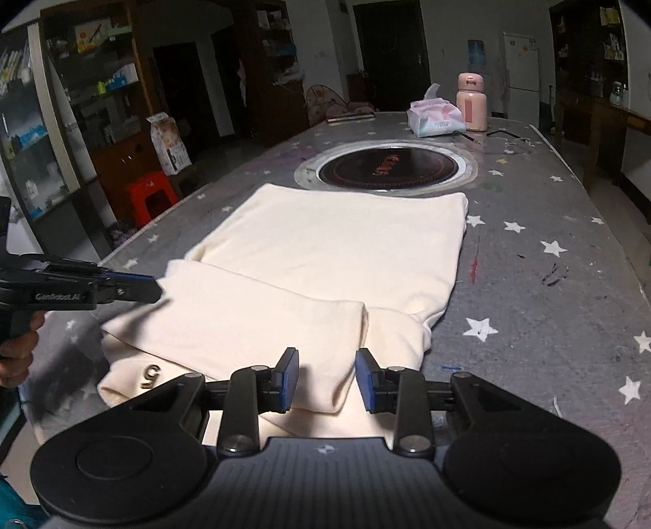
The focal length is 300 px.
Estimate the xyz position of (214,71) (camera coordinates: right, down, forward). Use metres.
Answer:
(-1.781, -3.393, 3.767)

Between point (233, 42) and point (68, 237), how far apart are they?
3.878 meters

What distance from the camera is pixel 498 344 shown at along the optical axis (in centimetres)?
17.5

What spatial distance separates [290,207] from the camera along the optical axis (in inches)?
14.56

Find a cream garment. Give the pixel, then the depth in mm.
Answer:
(151, 375), 185 mm

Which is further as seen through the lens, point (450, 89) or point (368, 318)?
point (450, 89)

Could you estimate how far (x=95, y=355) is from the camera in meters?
0.227

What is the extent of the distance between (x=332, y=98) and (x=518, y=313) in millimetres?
4204

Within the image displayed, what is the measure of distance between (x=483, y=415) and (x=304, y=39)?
4561 mm

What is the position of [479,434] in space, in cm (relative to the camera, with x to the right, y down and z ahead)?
(3.4, 3.3, 5.4)

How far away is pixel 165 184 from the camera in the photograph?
5.818 feet

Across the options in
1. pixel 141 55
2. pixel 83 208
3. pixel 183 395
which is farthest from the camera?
pixel 141 55

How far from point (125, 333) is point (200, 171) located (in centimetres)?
233.3

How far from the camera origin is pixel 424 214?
302 mm

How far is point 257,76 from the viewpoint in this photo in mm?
3082

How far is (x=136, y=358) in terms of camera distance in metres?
0.197

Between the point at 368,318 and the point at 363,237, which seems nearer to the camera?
the point at 368,318

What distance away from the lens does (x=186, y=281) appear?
254 mm
